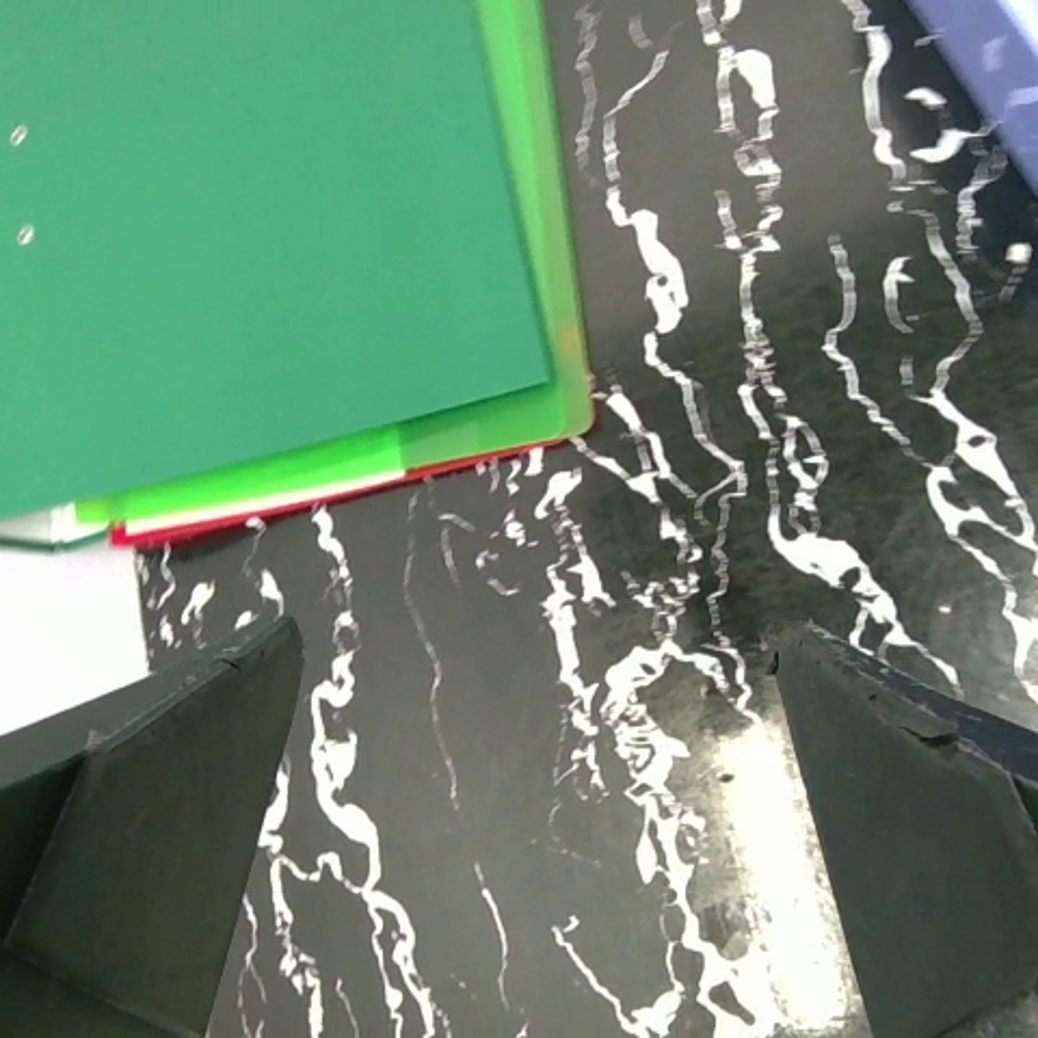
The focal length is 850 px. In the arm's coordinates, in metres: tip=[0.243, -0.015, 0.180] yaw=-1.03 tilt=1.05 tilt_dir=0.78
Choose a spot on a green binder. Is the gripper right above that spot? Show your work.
Green binder: at (197, 217)
Where the gripper would land: (723, 640)
Error right in the picture ≈ -0.221 m
Error up in the picture ≈ 0.185 m
Picture right, in the arm's axes = (cos(yaw), sin(yaw)) = (cos(-1.03), sin(-1.03)) = (0.515, -0.857)
Picture up, in the arm's axes = (-sin(yaw), cos(yaw)) = (0.857, 0.515)
Move = error right × picture right + error up × picture up = -0.221 × (0.515, -0.857) + 0.185 × (0.857, 0.515) = (0.045, 0.285) m
Goal = tip + move = (0.243, -0.015) + (0.045, 0.285) = (0.288, 0.270) m
Length of the move = √(0.045² + 0.285²) = 0.289 m
Lined up (within 0.02 m)? 0.289 ≥ 0.02, so no
